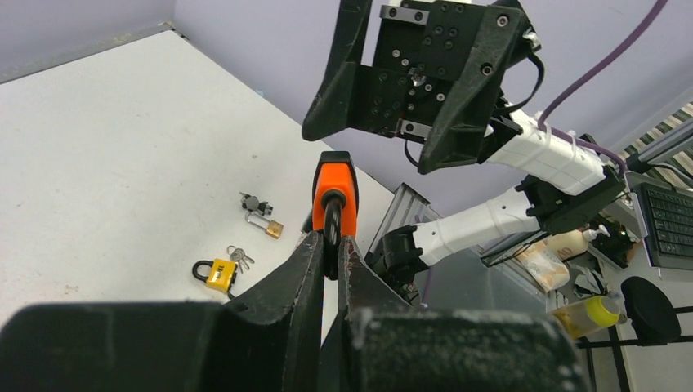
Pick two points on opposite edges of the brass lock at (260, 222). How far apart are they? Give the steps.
True size: about 7.5 cm
Edge pixels: (245, 215), (281, 233)
Size in pixels = sqrt((281 - 245)^2 + (233 - 215)^2) = 40 px
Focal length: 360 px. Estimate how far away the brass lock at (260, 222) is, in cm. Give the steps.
Distance = focal length * true size / size in pixels = 360 * 7.5 / 40 = 67.5 cm
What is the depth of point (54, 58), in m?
0.68
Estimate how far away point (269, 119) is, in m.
0.85
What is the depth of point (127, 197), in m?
0.58
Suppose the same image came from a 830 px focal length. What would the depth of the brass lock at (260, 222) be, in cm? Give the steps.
Distance = focal length * true size / size in pixels = 830 * 7.5 / 40 = 155.6 cm
